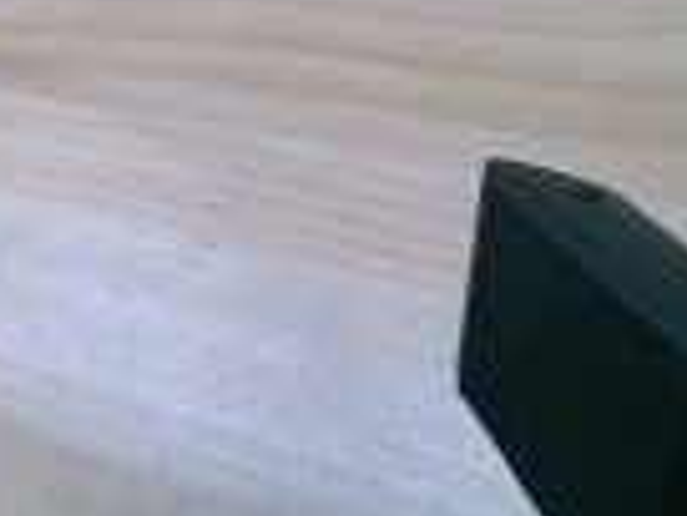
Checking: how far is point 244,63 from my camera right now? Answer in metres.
0.186 metres
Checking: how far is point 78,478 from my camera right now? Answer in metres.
0.144 metres
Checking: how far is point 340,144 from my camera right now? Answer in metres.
0.177 metres
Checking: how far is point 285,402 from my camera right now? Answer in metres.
0.152 metres
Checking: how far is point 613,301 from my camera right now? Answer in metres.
0.086 metres
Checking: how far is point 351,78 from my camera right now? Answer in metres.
0.185 metres
